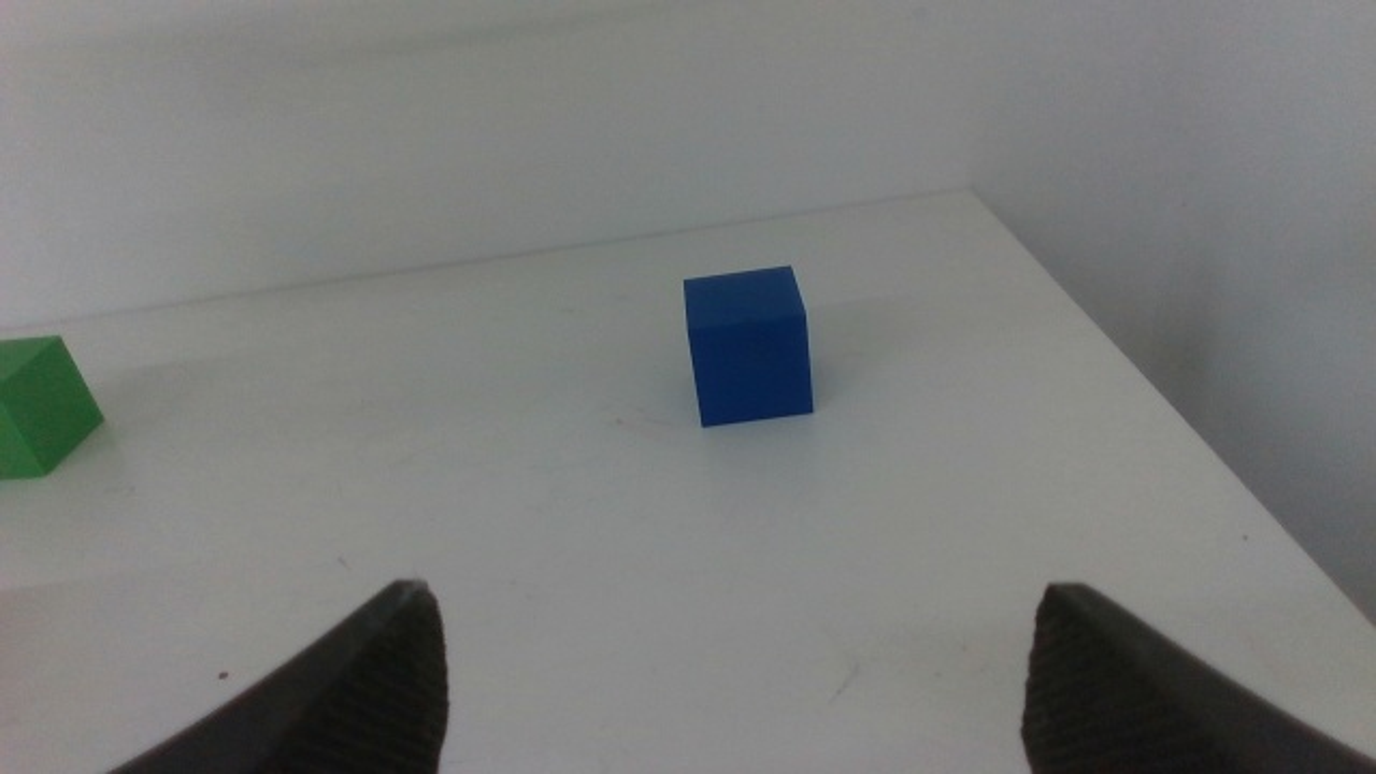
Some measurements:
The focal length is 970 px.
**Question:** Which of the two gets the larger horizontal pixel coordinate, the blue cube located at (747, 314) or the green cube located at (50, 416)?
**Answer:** The blue cube.

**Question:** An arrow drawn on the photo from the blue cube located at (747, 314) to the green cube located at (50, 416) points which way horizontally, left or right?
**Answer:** Left.

